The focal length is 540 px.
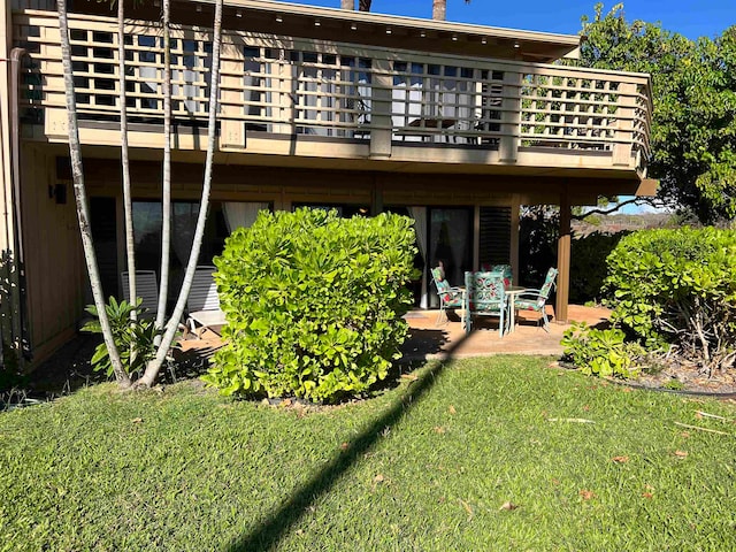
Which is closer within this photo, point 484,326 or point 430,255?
point 484,326

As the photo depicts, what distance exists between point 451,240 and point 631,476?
7.48 metres

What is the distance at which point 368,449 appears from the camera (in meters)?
3.98

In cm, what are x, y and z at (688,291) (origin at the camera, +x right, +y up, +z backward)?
(330, -16, -558)

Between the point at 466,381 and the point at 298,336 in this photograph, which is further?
the point at 466,381

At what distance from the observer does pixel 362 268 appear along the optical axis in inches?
187

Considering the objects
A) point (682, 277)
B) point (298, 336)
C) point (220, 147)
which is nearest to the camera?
point (298, 336)

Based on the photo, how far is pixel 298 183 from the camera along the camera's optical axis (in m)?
8.34

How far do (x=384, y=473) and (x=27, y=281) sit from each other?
483cm

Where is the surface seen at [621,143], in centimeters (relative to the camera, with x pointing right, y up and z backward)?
(369, 193, -787)

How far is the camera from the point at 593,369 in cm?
586

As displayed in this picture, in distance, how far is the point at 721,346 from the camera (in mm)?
5648

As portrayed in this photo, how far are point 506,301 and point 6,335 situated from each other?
6.54m

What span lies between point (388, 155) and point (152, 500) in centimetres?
531

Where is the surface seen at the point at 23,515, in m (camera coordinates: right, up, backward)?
(-1.94, -1.35, -3.05)

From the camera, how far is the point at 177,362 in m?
6.33

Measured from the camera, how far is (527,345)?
745 centimetres

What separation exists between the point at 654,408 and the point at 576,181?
5.53 m

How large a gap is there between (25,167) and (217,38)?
117 inches

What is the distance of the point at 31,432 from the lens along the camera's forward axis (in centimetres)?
417

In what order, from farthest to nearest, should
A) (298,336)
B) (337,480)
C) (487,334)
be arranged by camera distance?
(487,334), (298,336), (337,480)

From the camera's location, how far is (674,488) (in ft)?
11.2
